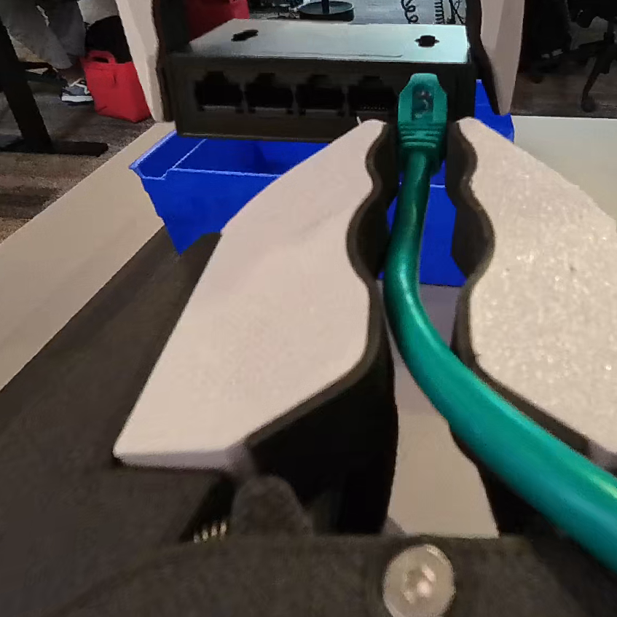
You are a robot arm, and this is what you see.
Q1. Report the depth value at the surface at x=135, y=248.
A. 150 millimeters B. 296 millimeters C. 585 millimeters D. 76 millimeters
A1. C

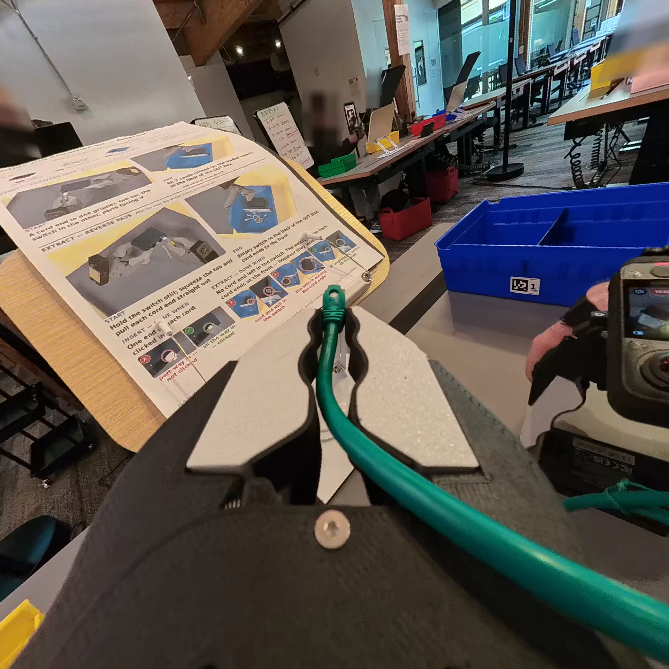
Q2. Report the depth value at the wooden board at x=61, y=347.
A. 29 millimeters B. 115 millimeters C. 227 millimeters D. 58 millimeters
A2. C

